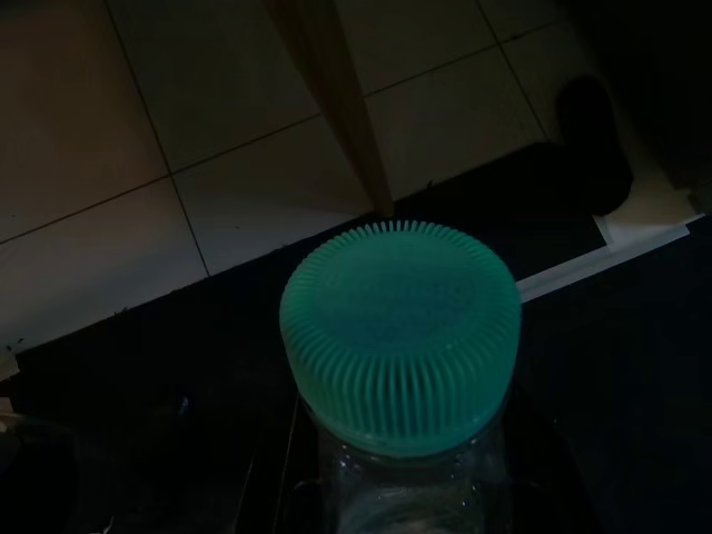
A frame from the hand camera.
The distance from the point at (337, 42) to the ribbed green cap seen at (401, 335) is 0.298m.
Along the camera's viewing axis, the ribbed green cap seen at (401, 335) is 0.062m out.
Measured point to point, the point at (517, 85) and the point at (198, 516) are 0.759m apart.
